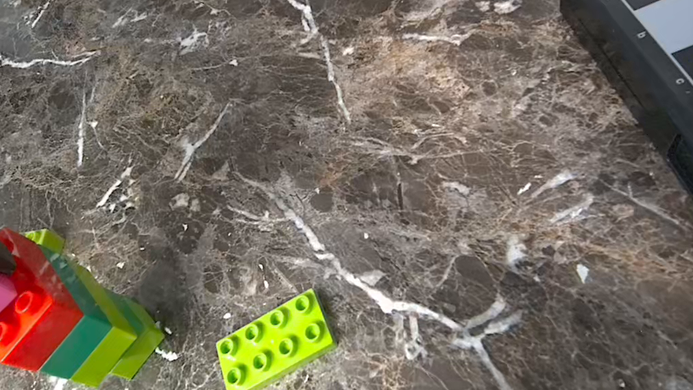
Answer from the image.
To get to the red building block at pixel (56, 327) in this view, which way must the loose lime lego plate at pixel (277, 344) slide, left or right?
=> left
Can you confirm whether the loose lime lego plate at pixel (277, 344) is narrower than 0.6 inches? Reply YES or NO.
=> NO
